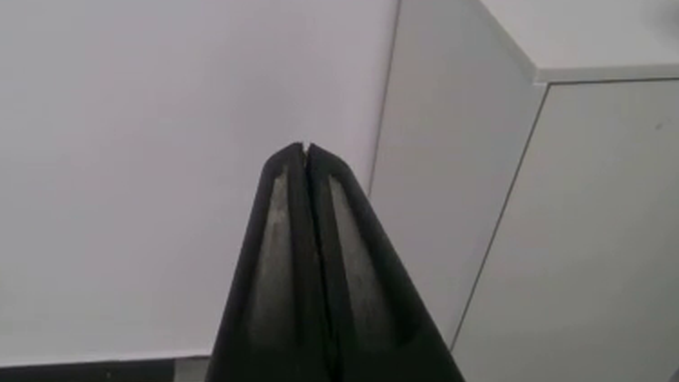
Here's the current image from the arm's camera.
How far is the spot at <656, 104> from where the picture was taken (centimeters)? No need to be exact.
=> 38
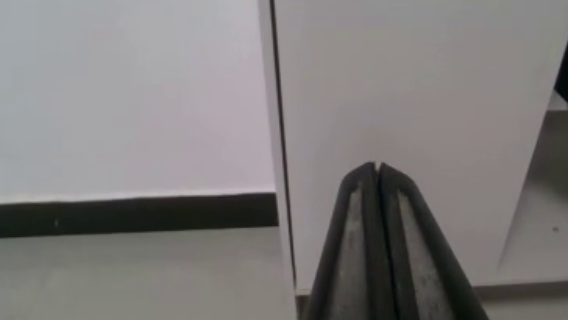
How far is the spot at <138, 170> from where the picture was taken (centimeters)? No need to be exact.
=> 86
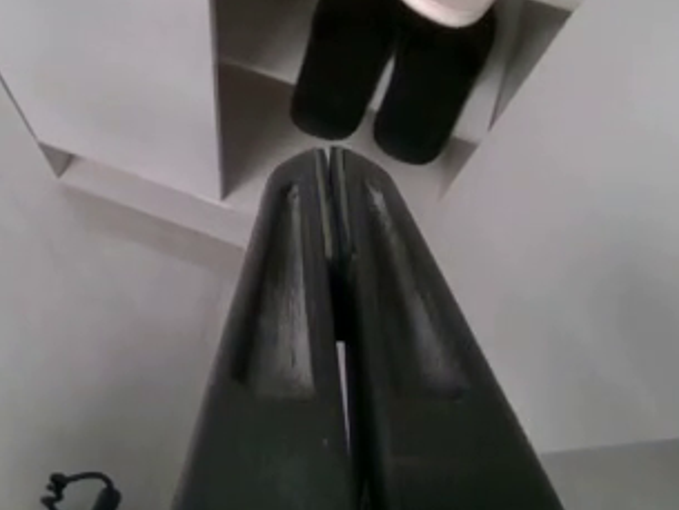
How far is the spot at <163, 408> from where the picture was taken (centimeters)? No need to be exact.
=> 103
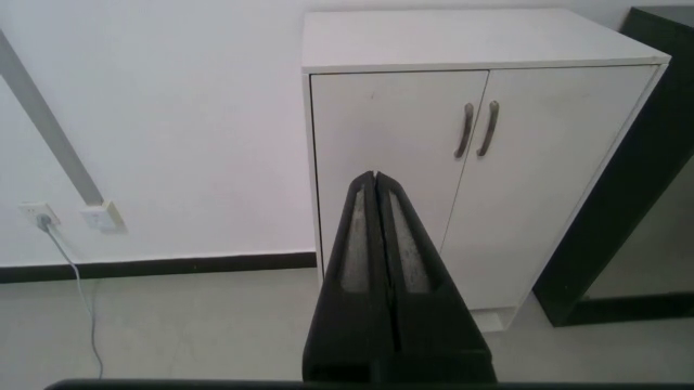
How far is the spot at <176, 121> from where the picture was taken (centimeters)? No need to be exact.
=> 81
